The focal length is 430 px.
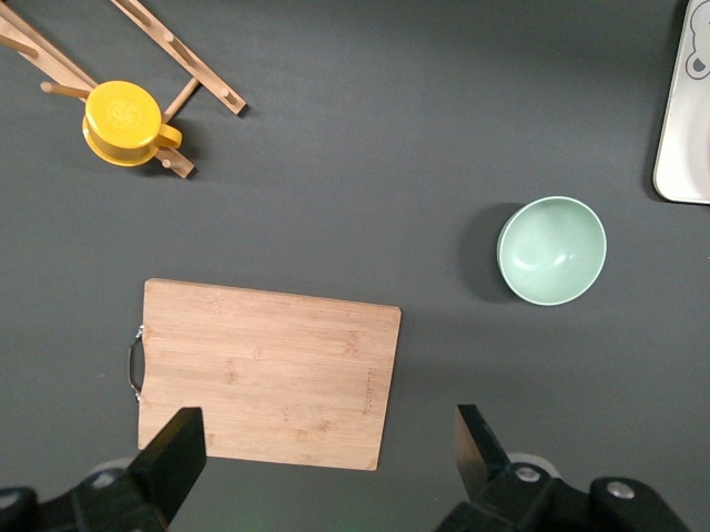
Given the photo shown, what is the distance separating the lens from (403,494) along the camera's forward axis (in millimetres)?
632

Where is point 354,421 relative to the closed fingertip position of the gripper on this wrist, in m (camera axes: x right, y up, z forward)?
(0.005, -0.147, 0.429)

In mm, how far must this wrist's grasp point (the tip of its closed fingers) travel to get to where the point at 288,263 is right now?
413

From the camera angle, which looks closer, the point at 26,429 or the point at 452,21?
the point at 452,21

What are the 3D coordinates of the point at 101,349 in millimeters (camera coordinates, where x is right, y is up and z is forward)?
(-343, -106, 569)

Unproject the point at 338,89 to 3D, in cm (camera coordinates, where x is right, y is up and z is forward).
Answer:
(-2.4, 22.4, 52.9)

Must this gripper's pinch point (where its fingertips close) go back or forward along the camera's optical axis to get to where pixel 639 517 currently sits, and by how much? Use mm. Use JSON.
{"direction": "back", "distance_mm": 76}

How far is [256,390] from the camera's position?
0.578m

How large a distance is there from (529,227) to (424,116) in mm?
198

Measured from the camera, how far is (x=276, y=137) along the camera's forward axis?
53.5 cm

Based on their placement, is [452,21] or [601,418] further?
[601,418]

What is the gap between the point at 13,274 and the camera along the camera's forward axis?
546 millimetres

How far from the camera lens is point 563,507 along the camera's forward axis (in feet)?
0.326

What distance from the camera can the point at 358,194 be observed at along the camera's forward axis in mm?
553

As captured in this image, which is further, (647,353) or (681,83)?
(647,353)

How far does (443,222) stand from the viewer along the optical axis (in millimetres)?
565

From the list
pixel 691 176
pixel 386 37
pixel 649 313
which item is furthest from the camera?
pixel 649 313

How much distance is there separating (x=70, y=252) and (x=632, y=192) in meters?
0.741

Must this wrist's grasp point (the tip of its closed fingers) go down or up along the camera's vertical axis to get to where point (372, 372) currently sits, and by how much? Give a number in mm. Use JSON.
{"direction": "down", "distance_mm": 76}

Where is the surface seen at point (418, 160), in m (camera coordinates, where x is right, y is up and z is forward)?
(0.077, 0.141, 0.549)

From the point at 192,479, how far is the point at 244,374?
0.452m

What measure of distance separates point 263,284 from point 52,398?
0.329m

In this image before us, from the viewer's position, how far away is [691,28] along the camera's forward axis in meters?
0.535

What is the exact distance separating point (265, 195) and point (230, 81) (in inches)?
5.63

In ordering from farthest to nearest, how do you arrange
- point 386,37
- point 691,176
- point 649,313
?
point 649,313, point 691,176, point 386,37

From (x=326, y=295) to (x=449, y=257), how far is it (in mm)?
171

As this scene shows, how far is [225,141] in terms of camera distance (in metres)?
0.533
